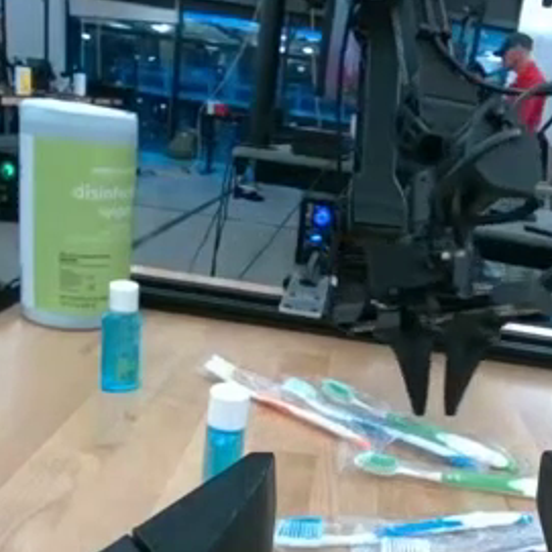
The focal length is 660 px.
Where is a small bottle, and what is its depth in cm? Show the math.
Position in the image: (123, 322)
Endpoints: (120, 392), (124, 280)
Span in pixels = √((124 - 120)² + (392 - 280)²) = 112 px
Actual span ≈ 9.4 cm
Depth = focal length × actual span / span in pixels = 660 × 9.4 / 112 = 55.4 cm
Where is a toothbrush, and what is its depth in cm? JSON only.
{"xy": [375, 463], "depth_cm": 49.3}
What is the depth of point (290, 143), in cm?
137.0
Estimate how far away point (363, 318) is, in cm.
57.1
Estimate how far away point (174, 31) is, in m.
4.717
